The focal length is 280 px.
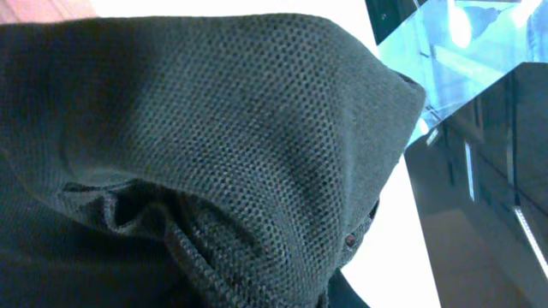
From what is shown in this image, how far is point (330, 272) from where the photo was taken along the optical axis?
0.063m

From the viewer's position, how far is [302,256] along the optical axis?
62mm

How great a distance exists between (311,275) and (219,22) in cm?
5.9

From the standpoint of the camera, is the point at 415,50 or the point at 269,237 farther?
the point at 415,50

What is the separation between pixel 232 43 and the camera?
0.058 meters

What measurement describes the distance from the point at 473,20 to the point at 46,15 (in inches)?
23.80

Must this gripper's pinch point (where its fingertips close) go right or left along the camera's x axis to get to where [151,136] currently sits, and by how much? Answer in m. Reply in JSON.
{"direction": "left", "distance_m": 0.025}

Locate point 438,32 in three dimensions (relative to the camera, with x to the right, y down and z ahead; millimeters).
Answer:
(263, -197, 445)

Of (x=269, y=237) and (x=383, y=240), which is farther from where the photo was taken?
(x=383, y=240)

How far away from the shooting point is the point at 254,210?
0.060 meters

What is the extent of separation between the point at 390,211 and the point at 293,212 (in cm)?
58.3

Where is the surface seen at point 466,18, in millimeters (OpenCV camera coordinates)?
(299, -215, 433)

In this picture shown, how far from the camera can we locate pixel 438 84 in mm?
483

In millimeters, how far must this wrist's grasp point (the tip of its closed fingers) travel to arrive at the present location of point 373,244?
603

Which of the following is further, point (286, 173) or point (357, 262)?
point (357, 262)

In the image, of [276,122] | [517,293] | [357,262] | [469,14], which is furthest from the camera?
[517,293]

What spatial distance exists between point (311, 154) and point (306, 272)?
0.026 metres

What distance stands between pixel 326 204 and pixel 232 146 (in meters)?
0.024

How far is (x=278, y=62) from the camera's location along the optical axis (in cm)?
5.8

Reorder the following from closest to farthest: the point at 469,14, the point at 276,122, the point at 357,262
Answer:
1. the point at 276,122
2. the point at 469,14
3. the point at 357,262

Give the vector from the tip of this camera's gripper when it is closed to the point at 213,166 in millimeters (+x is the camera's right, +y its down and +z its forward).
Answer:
(-12, -31, -35)

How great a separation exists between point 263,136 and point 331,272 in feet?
0.114

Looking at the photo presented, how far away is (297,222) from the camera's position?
0.203 ft

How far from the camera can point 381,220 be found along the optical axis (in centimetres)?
59.6

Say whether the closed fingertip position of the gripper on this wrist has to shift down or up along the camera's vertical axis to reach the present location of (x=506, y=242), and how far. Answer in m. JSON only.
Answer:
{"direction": "down", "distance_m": 0.763}

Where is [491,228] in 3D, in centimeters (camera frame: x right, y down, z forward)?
(196.0, 67.7, 250.8)

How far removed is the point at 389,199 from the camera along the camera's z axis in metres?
0.570
